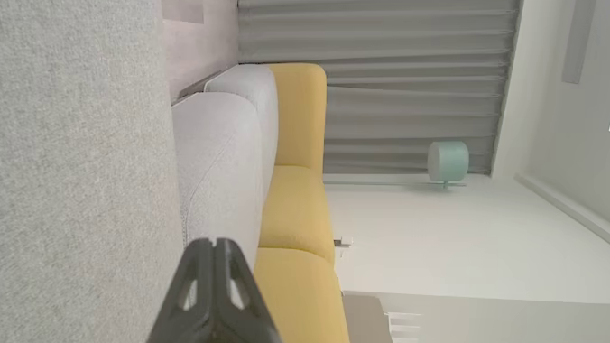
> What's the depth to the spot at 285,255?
Somewhere near 5.6ft.
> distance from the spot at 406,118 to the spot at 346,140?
Around 1.6ft.
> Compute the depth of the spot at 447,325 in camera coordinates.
Estimated at 6.9ft.
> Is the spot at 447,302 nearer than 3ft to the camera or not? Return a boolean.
false
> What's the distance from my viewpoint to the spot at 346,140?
I'd say 12.6ft.
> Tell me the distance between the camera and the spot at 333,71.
I'd estimate 12.1ft.
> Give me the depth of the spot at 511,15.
Its depth is about 11.8ft.
